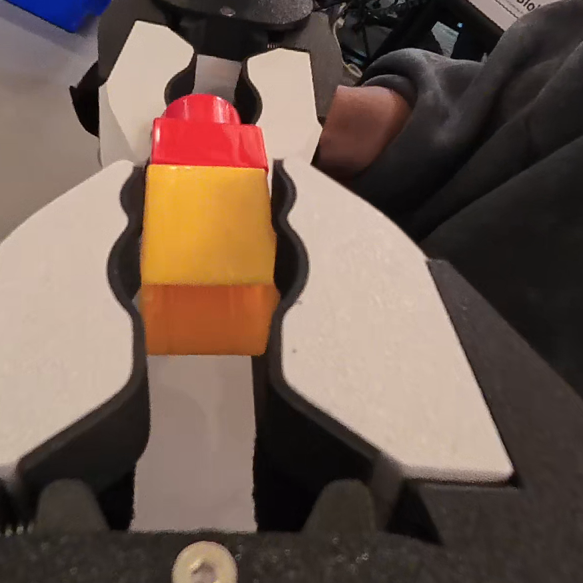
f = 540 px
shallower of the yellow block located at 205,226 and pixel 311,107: yellow block located at 205,226
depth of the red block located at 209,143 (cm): 14
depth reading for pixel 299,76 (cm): 20
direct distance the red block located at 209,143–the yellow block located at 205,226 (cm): 3
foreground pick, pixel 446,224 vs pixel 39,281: pixel 39,281
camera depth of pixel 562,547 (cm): 6
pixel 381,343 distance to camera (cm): 8
